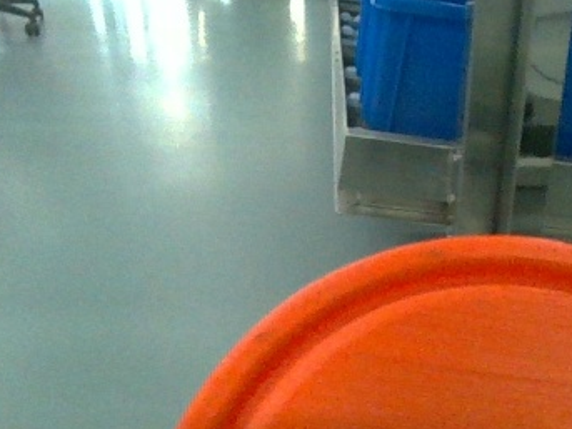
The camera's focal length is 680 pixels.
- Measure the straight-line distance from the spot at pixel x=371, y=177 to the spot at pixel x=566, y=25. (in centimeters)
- 28.7 centimeters
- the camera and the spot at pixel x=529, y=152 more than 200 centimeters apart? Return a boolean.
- false
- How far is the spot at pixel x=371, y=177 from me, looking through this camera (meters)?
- 0.808 meters
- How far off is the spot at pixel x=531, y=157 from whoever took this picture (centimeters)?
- 66.9 centimeters
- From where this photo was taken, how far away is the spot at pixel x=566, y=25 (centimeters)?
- 60.9 centimeters
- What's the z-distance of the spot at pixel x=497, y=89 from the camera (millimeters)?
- 689 millimeters
